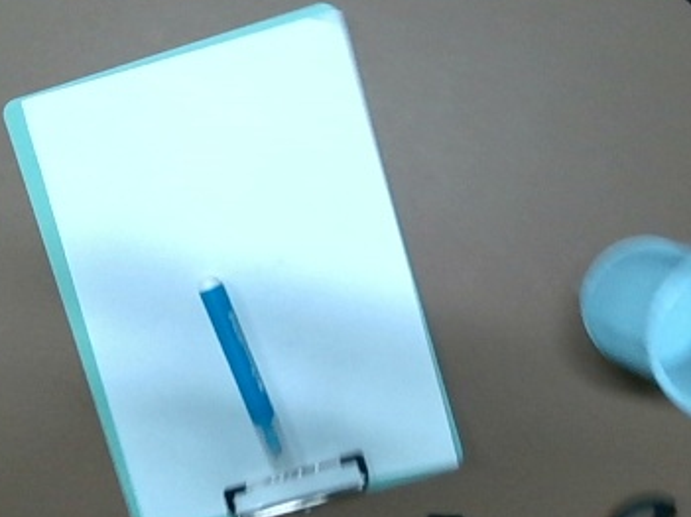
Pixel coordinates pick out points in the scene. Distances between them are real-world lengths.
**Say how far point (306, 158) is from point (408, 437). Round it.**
Looks like 19 cm.

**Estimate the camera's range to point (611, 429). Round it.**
It's roughly 51 cm from the lens.

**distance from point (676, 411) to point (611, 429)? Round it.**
approx 4 cm

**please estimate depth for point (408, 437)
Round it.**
I'd estimate 50 cm.

